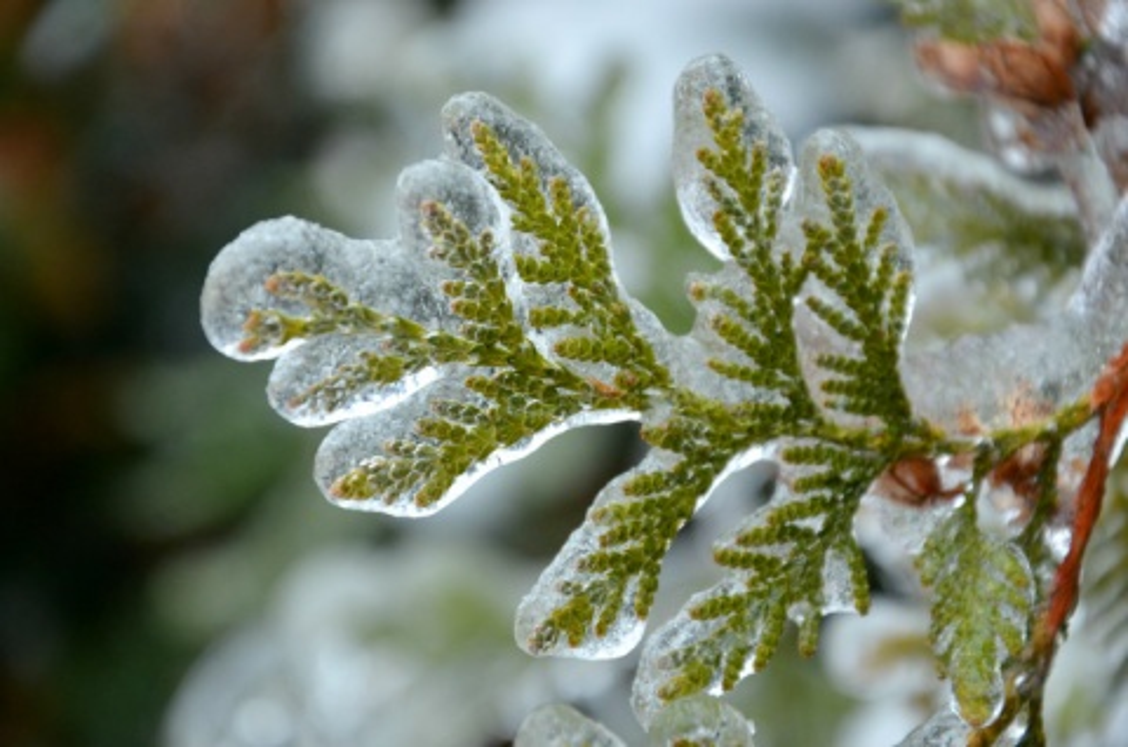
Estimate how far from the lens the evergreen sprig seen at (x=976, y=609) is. 19.6 centimetres
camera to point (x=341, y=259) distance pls 18.8 centimetres
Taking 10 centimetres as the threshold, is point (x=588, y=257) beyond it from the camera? Yes
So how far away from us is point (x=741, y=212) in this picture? 19.8 centimetres
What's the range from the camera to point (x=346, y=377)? 19.0 centimetres
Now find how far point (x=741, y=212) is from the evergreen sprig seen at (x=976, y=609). 3.6 centimetres
